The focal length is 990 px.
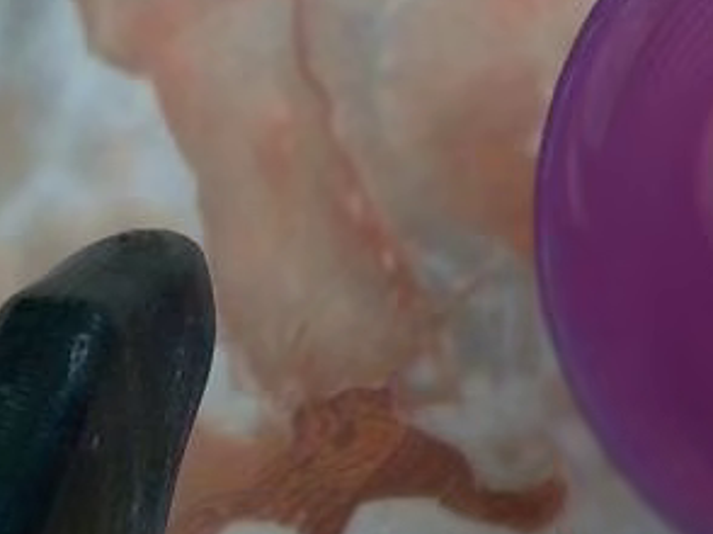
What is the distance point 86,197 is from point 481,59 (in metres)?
0.09

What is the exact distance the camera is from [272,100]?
206mm

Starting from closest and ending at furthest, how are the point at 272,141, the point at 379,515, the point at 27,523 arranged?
the point at 27,523
the point at 379,515
the point at 272,141

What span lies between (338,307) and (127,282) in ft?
0.35

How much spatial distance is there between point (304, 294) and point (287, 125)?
0.04 meters

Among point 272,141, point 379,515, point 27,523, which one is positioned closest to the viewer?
point 27,523

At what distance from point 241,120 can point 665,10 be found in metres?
0.12

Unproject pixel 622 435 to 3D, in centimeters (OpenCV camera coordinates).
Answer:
(2.6, 1.7, 9.8)

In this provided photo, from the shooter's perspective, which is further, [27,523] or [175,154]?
[175,154]

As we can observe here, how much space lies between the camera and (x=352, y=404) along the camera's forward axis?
183 mm

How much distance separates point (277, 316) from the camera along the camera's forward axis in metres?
0.19

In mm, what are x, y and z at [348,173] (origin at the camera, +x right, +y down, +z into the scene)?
(-2, -19, 196)

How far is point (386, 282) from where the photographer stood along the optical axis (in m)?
0.19

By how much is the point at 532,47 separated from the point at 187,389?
0.12m

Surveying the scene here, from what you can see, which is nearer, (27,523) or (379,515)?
(27,523)

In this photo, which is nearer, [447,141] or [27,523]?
[27,523]

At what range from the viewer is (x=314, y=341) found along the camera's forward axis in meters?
0.19

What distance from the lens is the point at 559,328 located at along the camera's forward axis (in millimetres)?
97

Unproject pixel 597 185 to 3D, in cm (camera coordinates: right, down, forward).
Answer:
(2.5, -0.8, 10.0)

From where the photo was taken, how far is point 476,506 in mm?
171

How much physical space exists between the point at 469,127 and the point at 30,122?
106 millimetres

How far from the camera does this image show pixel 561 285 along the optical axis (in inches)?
3.85

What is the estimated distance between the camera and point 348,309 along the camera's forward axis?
0.19m
